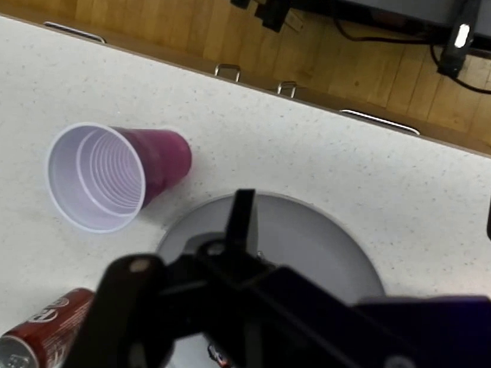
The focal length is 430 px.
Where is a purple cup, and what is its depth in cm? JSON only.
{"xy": [112, 165], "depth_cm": 42.1}
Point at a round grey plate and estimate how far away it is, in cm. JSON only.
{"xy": [304, 242], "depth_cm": 43.8}
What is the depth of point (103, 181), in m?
0.408
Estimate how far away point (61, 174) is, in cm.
37.0
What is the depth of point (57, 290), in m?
0.524
